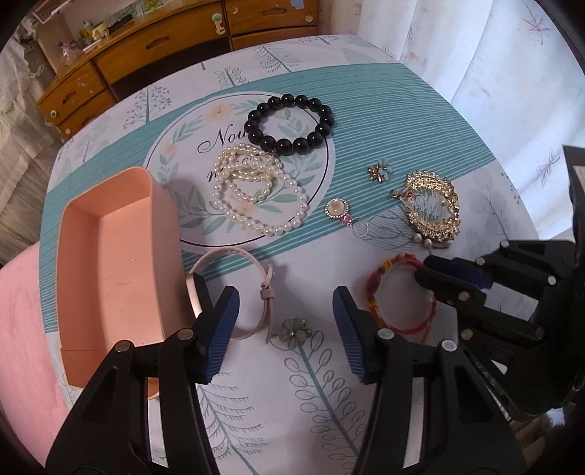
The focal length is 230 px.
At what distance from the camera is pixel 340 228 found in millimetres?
175

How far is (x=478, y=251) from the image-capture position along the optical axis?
0.528 feet

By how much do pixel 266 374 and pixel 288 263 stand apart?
0.085 meters

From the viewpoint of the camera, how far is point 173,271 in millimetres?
146

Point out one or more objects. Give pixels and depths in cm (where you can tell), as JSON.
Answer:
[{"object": "black bead bracelet", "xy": [293, 124]}, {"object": "leaf-print tablecloth", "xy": [366, 402], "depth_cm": 12.4}, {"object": "round pendant", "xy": [338, 212], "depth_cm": 17.4}, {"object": "green flower brooch", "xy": [294, 331], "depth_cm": 14.8}, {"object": "pink watch", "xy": [252, 292], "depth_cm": 15.9}, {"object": "pink cushion", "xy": [22, 329]}]

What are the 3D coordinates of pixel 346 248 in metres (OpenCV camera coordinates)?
(0.046, 0.015, 0.169)

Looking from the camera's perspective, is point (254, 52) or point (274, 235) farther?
point (254, 52)

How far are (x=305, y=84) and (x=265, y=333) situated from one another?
0.922 feet

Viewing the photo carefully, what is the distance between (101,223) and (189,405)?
0.230 metres

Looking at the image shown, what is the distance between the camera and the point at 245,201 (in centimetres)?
18.7

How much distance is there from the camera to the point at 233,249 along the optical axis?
0.523ft

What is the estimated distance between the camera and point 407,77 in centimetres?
26.5

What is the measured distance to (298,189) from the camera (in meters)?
0.182

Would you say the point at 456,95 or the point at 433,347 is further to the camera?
the point at 456,95

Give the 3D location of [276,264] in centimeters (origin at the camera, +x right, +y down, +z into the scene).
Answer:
(-0.8, 2.6, 16.7)

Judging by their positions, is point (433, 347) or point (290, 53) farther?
point (290, 53)

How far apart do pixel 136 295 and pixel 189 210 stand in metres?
0.090

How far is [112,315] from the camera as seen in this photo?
15.0cm
